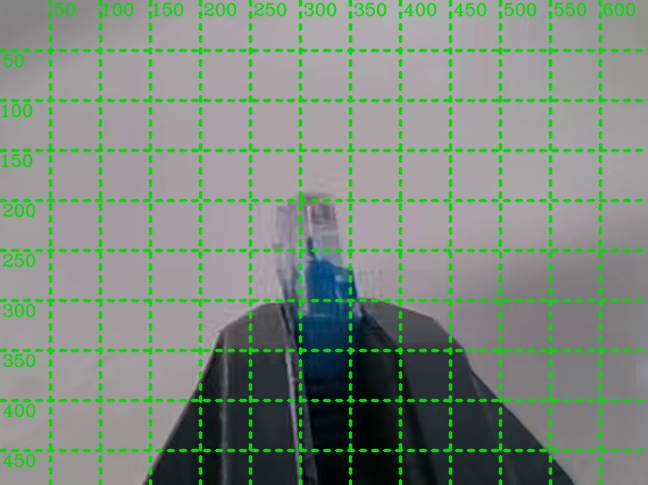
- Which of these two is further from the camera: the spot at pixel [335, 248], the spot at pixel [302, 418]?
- That's the spot at pixel [335, 248].
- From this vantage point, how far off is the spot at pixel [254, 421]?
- That's 6.9 cm.
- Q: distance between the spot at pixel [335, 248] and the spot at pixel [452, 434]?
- Just about 3.4 cm.
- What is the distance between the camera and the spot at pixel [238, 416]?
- I'd say 6.9 cm.
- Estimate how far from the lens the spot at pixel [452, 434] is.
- I'd estimate 6.8 cm.
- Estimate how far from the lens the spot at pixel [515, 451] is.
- Around 6.8 cm.
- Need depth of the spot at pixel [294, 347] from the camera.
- About 8.2 cm from the camera.
